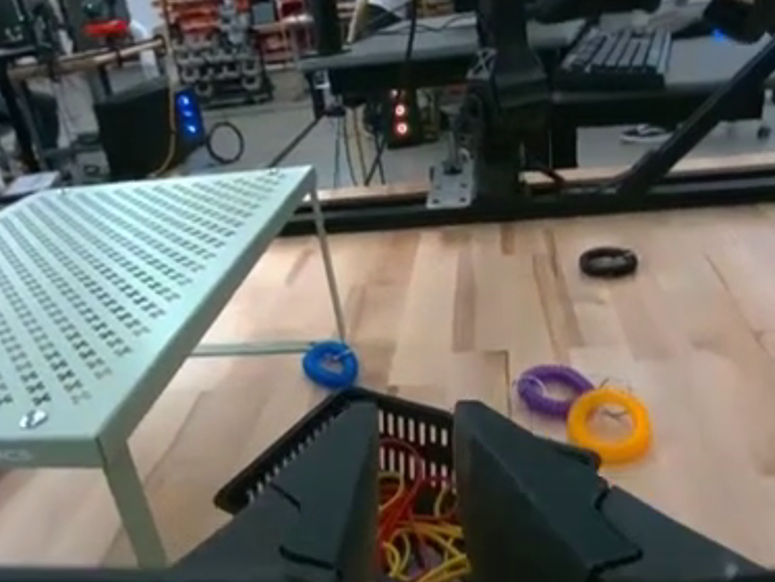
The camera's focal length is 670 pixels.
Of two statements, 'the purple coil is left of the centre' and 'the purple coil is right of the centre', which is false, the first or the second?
the first
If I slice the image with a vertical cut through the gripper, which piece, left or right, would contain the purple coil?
right
